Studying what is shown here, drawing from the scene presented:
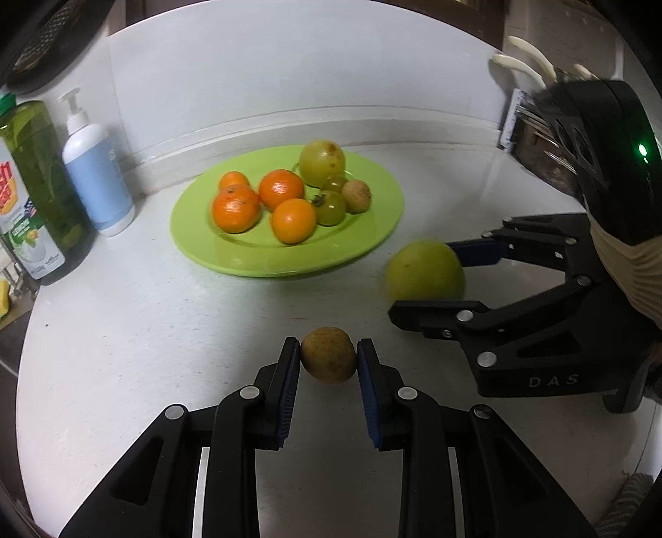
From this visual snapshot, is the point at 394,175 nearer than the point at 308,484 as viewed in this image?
No

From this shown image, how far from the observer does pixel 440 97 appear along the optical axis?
0.336 metres

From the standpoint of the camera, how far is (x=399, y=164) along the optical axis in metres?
0.311

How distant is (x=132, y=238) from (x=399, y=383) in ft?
0.928

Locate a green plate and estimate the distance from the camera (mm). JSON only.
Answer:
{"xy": [232, 257], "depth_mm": 170}

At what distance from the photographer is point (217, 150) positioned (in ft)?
0.912

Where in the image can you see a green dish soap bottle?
(31, 186)

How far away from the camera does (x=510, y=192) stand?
0.965ft

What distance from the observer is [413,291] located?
13.3cm

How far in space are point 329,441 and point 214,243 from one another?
158mm

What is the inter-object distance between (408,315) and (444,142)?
432mm

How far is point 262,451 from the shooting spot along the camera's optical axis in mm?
105

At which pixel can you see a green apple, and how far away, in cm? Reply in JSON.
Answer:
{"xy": [425, 271], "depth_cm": 12.9}

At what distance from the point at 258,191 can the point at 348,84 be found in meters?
0.238

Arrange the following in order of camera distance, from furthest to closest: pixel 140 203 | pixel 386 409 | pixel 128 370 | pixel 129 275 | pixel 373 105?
pixel 373 105 → pixel 140 203 → pixel 129 275 → pixel 128 370 → pixel 386 409

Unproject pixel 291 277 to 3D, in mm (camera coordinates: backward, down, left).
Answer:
(-180, -3, 26)

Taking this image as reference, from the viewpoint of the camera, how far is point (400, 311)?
0.132 metres

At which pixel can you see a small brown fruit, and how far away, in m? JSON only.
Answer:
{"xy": [356, 195], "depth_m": 0.198}

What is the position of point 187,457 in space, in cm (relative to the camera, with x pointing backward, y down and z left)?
(-5.2, 5.1, 4.1)

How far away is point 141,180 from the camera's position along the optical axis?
25.3 cm

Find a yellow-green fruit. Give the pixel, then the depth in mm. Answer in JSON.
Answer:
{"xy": [322, 162], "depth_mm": 220}

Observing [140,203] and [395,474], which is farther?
[140,203]
